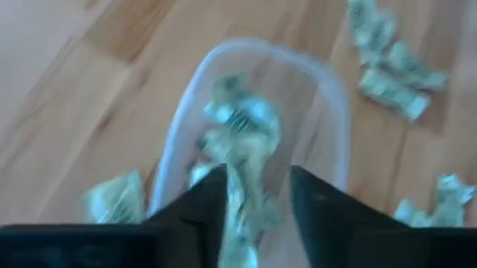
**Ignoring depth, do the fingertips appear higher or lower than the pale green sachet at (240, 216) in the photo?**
higher

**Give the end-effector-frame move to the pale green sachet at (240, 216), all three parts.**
left 10 millimeters; down 47 millimeters; forward 33 millimeters

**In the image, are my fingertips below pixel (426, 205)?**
no

